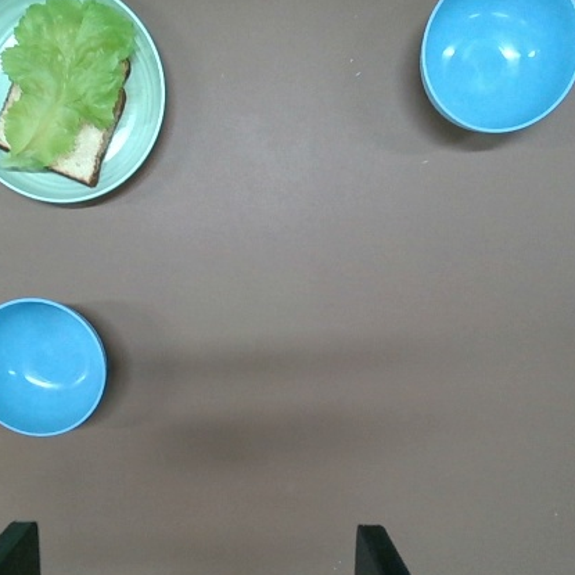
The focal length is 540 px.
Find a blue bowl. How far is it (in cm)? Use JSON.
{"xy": [33, 358], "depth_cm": 54.6}
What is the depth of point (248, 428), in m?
0.565
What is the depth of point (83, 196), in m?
0.513
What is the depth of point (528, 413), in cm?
55.0
